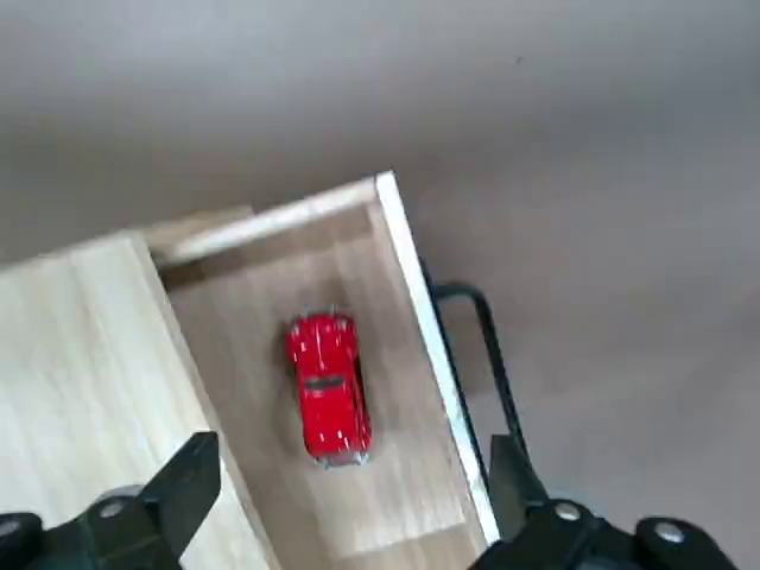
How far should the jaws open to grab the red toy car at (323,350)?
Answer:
Probably around 42 mm.
